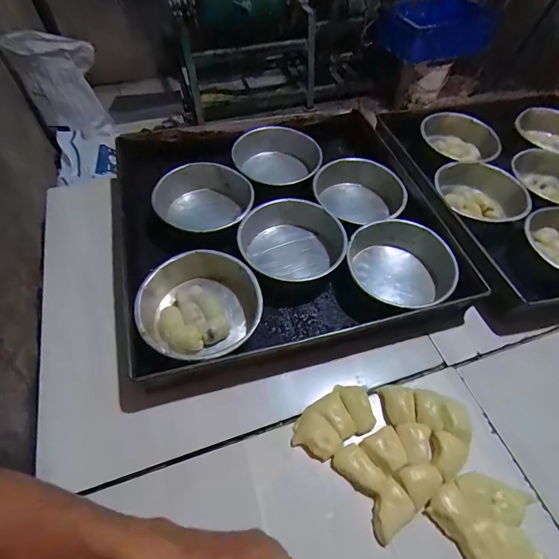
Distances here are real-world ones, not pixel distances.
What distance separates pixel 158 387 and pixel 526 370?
0.494 metres

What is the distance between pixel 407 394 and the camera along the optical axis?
42.1 cm

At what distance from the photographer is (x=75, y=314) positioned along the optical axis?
163.3cm

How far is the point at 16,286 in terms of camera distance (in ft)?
3.294

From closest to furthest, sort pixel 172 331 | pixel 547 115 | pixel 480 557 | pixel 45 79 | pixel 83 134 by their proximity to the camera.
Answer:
pixel 480 557
pixel 172 331
pixel 547 115
pixel 45 79
pixel 83 134

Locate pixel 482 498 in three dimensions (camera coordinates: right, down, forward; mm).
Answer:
(211, 227, 360)

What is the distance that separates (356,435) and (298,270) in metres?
0.245

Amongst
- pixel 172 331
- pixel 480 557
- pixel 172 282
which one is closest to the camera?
pixel 480 557

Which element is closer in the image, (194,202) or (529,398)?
(529,398)

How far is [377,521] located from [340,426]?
95 millimetres

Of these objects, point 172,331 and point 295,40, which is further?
point 295,40

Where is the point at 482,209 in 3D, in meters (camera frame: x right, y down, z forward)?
(0.356, -0.123, 0.608)

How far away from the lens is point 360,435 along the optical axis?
40.1 centimetres

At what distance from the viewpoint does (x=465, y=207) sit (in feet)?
2.006

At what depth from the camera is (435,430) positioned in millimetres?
395

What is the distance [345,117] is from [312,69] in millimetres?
2176

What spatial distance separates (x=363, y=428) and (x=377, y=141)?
22.56 inches

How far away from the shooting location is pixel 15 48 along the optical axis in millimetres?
1396

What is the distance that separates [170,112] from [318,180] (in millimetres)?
2027

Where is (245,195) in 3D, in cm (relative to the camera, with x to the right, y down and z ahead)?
(-6.6, -16.3, 67.5)

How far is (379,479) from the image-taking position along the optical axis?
370mm

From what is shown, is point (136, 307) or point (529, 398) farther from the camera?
point (529, 398)

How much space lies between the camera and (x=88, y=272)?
5.291ft
